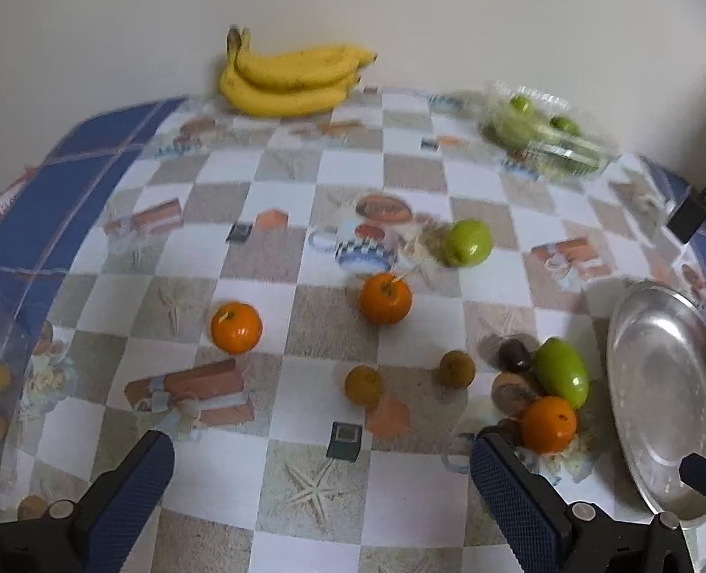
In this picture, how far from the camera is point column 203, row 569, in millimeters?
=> 155 mm.
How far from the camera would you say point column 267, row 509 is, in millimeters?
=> 184 mm.
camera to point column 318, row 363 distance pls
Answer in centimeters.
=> 24.4 cm.
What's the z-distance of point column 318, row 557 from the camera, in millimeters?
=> 168 mm.
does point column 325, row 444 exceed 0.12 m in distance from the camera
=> Yep.
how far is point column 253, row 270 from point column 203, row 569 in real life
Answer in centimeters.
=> 23.0 cm.
